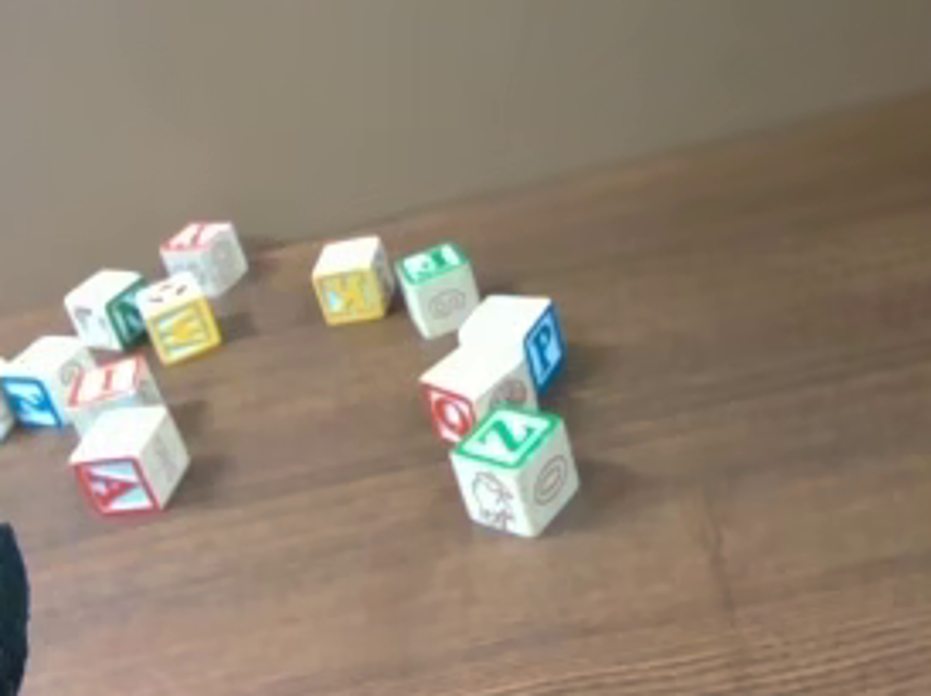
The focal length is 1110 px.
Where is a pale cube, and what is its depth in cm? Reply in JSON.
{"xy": [518, 480], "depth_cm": 37.1}
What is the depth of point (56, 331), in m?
0.610
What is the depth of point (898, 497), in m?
0.360
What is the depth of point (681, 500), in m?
0.382
